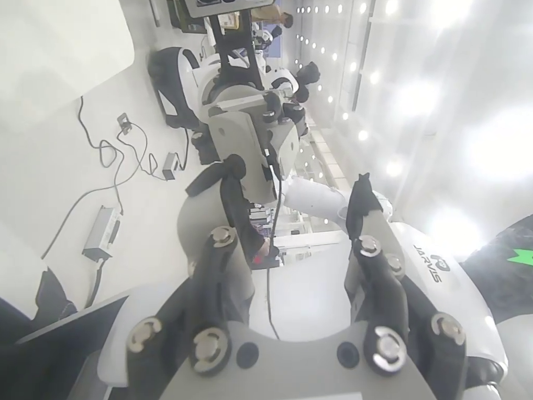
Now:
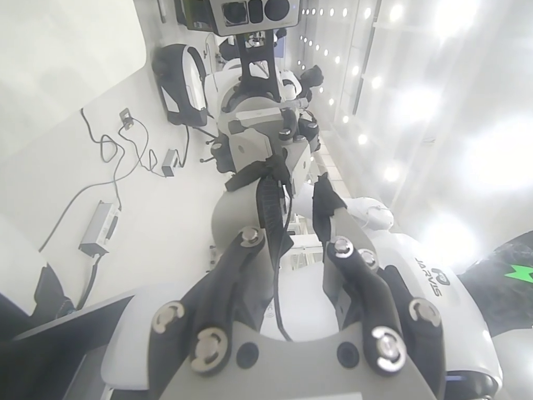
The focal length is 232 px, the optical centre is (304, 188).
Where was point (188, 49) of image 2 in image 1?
[183, 51]
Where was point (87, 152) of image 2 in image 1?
[86, 158]
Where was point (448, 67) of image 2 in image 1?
[446, 58]
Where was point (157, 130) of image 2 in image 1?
[156, 134]
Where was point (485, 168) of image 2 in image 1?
[488, 158]
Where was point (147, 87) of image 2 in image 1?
[144, 91]
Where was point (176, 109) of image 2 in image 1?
[174, 112]
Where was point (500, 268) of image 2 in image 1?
[502, 253]
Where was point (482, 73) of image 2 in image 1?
[481, 63]
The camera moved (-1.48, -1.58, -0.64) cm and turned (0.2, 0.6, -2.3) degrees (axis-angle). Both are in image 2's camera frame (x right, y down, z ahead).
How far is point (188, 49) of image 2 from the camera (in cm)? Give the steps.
Same point in image 1: (183, 51)
Lens distortion: small
Corrected for the turn = (183, 51) rotated by (-0.2, -0.6, 2.3) degrees = (186, 47)
Shift in x = 186 - 188 = -2 px, too small to triangulate
Estimated depth ≈ 217.7 cm
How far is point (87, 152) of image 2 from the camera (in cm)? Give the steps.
Same point in image 1: (86, 158)
Lens distortion: small
Corrected for the turn = (86, 158) rotated by (-0.2, -0.6, 2.3) degrees = (83, 150)
Shift in x = 83 - 87 = -4 px, too small to triangulate
Estimated depth ≈ 122.4 cm
